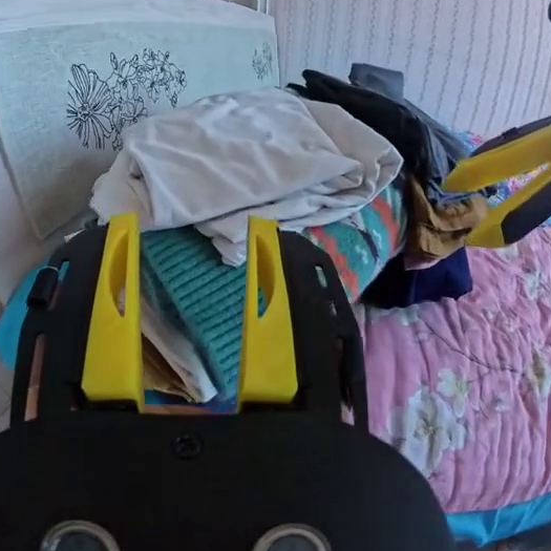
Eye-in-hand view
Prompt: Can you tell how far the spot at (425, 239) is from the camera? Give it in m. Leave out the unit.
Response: 0.428

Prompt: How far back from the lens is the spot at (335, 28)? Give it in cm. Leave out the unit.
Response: 175.4

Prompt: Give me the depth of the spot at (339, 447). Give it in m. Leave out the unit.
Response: 0.058

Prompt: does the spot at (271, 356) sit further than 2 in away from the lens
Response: Yes

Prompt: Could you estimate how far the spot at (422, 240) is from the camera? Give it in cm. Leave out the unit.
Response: 42.7

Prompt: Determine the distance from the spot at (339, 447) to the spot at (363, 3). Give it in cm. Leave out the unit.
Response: 257.4

